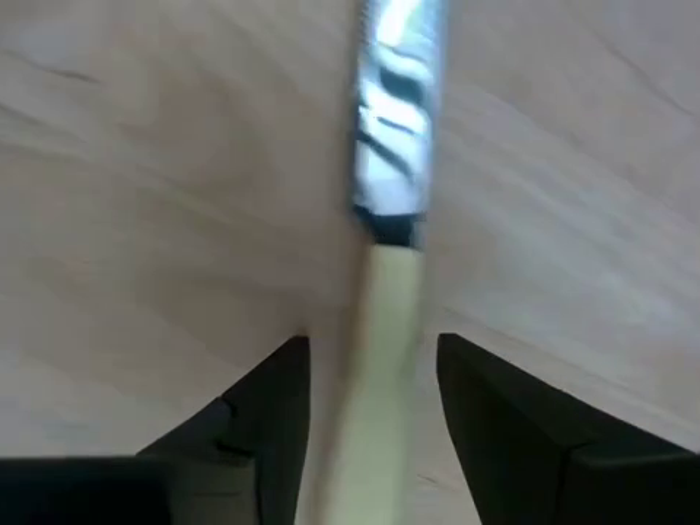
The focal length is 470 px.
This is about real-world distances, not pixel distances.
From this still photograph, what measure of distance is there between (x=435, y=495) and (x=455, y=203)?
9.1 centimetres

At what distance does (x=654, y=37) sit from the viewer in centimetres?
12.6

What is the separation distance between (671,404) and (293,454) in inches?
5.56

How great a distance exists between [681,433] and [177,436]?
0.572ft

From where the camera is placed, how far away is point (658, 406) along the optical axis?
159mm

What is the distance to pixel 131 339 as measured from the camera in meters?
0.12

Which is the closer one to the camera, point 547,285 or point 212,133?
point 212,133

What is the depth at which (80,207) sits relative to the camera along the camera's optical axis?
10.9cm

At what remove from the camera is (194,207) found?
0.11 metres

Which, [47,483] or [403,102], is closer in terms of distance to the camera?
[47,483]

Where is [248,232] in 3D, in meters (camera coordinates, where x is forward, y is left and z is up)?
(0.118, 0.026, 0.007)

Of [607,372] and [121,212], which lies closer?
[121,212]

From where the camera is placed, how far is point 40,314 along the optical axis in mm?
113

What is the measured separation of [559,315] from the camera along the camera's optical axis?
142 mm

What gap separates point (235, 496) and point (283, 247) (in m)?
0.08

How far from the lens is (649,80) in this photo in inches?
5.05

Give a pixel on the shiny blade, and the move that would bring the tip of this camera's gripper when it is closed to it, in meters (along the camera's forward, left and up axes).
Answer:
(395, 95), offset (-0.002, -0.006, 0.058)

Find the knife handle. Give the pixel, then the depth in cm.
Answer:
[384,350], 11.3 cm

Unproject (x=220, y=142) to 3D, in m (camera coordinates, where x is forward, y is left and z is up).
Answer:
(0.112, 0.031, 0.029)
